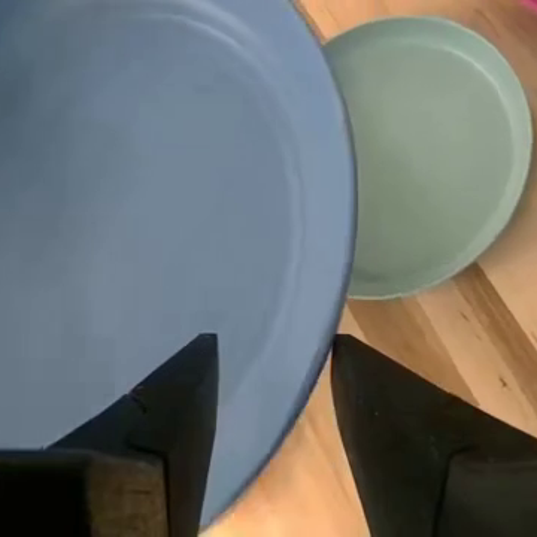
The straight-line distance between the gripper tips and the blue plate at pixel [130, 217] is 0.09 meters.
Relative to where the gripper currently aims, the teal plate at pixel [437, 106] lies 0.12 meters right and 0.05 meters up.
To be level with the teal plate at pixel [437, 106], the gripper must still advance 0.24 meters.
